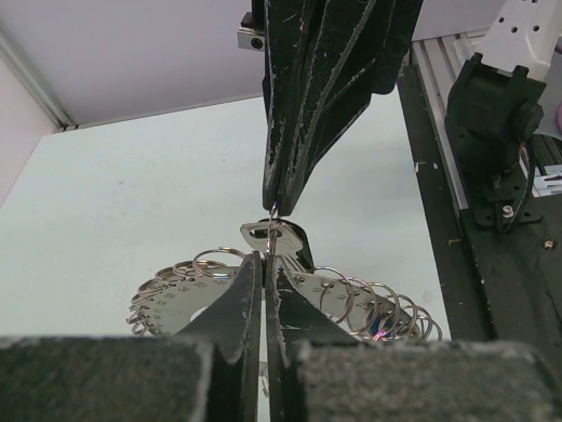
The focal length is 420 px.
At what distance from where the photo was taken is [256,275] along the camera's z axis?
0.122m

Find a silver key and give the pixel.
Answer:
[270, 238]

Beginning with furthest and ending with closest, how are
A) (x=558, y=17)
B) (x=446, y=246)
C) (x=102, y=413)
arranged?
1. (x=446, y=246)
2. (x=558, y=17)
3. (x=102, y=413)

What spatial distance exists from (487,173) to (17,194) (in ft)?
2.475

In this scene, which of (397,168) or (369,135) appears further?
(369,135)

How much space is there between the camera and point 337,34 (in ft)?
0.473

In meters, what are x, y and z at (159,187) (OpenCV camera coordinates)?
(-0.192, -0.037, 0.662)

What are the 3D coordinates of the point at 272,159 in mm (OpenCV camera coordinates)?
(-3, -19, 161)

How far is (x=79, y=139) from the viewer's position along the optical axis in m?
0.798

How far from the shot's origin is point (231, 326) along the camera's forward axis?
8.5 centimetres

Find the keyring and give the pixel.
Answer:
(178, 303)

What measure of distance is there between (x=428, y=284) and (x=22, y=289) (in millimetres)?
552

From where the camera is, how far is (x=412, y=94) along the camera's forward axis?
0.667 meters

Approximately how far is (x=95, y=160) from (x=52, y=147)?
13.2 cm

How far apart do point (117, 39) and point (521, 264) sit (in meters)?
0.717

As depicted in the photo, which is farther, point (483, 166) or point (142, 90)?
point (142, 90)

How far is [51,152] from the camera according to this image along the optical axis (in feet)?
2.604

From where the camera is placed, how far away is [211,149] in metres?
0.691

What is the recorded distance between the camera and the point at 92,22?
719 mm
